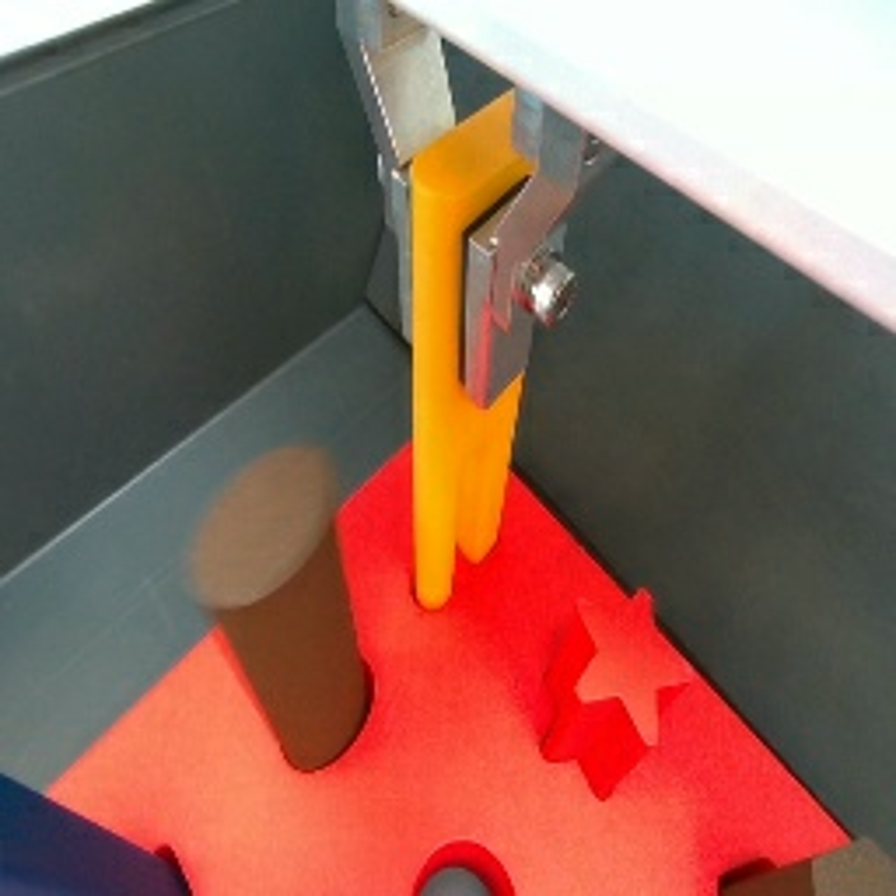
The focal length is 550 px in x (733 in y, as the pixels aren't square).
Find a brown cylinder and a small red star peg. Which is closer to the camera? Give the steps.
Brown cylinder: pixel (267, 558), depth ≈ 11.2 cm
Small red star peg: pixel (610, 680), depth ≈ 16.3 cm
Comparison: 11.2 < 16.3
Closer: brown cylinder
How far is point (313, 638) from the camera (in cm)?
13.1
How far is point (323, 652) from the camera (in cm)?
13.9
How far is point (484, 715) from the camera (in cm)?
19.6
